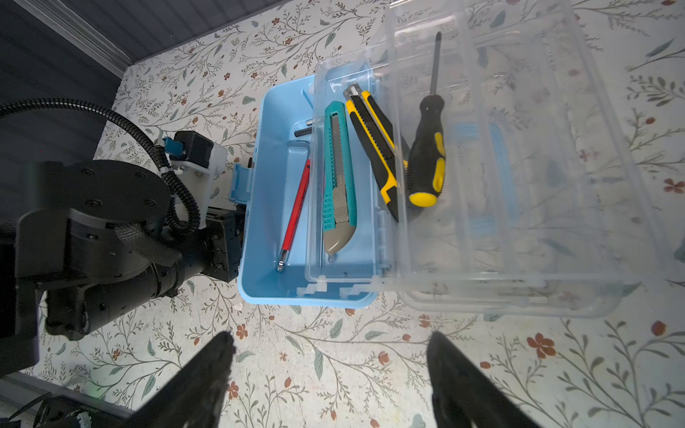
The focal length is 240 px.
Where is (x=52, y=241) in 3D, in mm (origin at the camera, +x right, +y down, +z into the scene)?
(-159, 18, 137)

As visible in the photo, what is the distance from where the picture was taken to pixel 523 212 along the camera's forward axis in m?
0.249

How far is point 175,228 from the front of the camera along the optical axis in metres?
0.233

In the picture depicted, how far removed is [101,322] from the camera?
182mm

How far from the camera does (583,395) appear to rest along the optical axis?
0.650 ft

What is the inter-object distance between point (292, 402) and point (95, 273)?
0.767ft

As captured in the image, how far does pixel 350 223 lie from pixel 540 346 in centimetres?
20.0

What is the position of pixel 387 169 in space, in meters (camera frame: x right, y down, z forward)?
(0.052, -0.034, 0.219)

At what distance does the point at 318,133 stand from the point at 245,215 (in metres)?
0.130

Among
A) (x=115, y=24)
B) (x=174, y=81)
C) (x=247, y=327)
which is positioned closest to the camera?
(x=247, y=327)

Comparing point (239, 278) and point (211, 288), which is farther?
point (211, 288)

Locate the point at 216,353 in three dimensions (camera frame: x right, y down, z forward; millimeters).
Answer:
(-39, 46, 81)

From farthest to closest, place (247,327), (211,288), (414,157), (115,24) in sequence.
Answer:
(115,24) > (211,288) > (247,327) > (414,157)

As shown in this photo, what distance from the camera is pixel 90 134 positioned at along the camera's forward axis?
0.640m

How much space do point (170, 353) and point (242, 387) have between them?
135mm

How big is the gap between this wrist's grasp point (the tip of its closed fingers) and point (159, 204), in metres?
0.149

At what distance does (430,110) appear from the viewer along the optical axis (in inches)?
7.37

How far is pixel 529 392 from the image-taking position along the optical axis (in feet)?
0.688

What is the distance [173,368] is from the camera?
34.3 centimetres

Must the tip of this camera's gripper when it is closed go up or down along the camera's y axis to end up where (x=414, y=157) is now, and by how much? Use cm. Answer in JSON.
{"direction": "up", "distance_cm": 8.5}

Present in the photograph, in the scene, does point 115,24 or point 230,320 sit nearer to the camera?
point 230,320

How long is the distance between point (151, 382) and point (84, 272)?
29.7 cm

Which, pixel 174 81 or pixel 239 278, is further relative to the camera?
pixel 174 81

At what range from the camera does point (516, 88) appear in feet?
0.944

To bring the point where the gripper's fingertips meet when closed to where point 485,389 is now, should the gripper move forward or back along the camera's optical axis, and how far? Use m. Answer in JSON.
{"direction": "back", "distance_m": 0.030}

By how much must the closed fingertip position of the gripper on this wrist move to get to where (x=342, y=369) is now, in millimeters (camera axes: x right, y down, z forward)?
(15, 117, 173)

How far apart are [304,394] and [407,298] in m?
0.155
